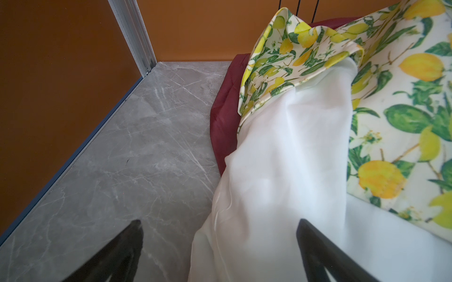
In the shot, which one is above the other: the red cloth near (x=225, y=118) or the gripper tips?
the red cloth near (x=225, y=118)
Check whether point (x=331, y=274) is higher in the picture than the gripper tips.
no
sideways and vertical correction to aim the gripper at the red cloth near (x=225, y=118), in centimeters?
right: 0.8, up: 1.3
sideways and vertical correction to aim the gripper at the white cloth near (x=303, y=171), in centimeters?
right: 6.6, up: 1.0
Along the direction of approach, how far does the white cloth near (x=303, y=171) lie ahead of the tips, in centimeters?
3.7
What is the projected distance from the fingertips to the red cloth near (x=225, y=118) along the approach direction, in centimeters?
14.6
